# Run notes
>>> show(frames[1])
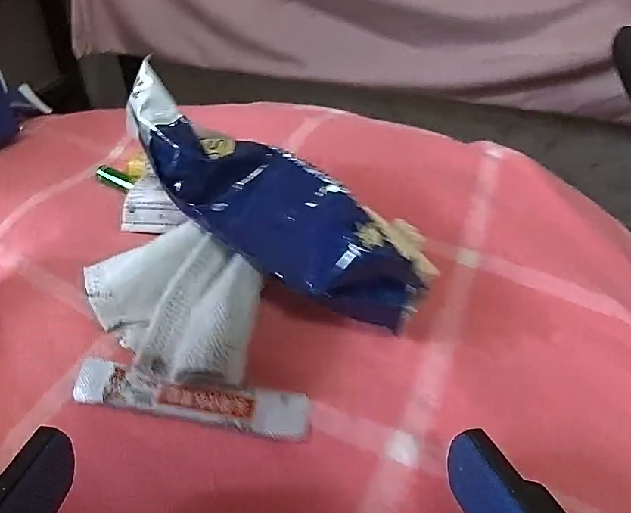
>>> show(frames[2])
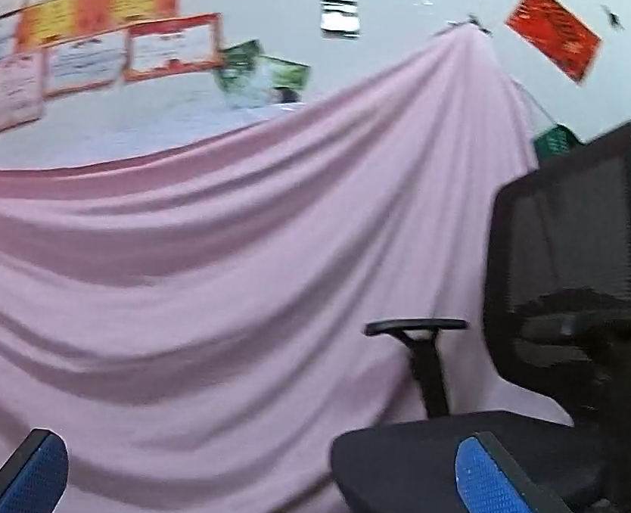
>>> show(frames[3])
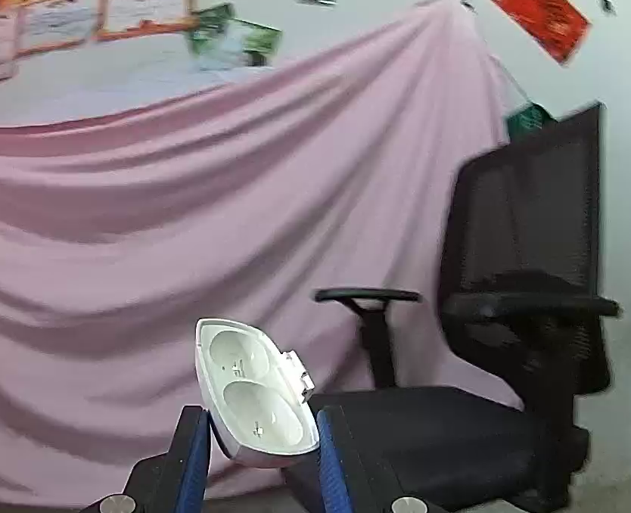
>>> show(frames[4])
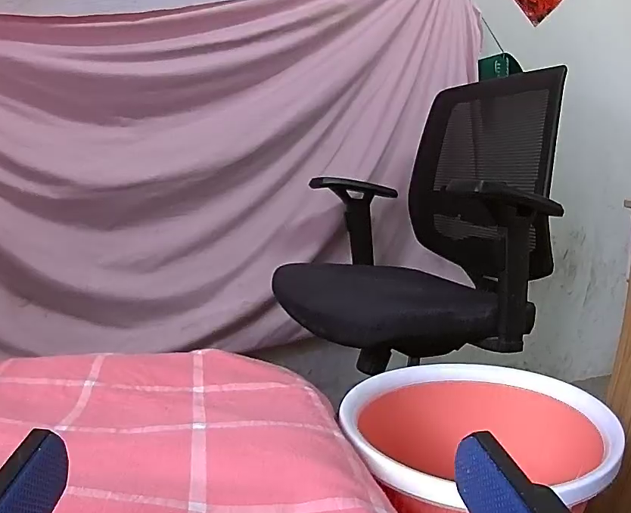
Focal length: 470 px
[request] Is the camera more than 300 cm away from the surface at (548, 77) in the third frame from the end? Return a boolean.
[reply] False
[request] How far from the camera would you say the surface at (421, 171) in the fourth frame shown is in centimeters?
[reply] Its depth is about 116.6 cm.
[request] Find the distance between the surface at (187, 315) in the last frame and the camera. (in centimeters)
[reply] I'd say 115.4 cm.
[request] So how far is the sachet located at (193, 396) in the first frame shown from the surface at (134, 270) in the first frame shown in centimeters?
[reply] ~5.6 cm
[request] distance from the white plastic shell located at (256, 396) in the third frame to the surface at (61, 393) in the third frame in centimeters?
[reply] roughly 101.9 cm
